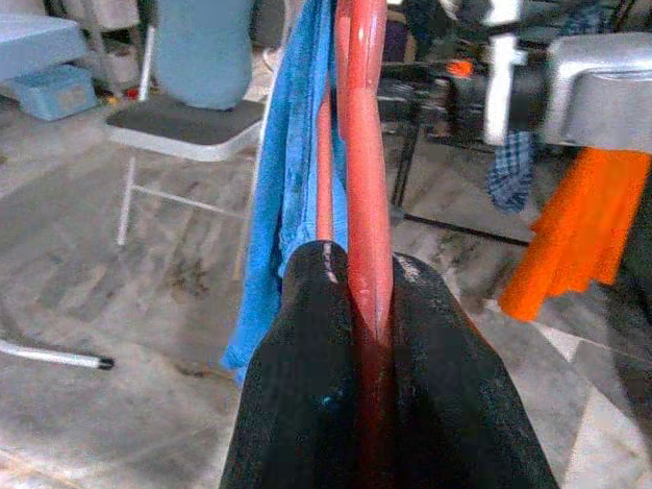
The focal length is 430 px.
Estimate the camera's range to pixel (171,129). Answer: Looking through the camera, pixel (171,129) is about 105.1 cm away.
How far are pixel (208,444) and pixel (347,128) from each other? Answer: Going straight from pixel (208,444) to pixel (347,128) covers 89.6 cm.
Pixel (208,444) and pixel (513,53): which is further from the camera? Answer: In this photo, of pixel (208,444) and pixel (513,53), the more distant one is pixel (208,444).
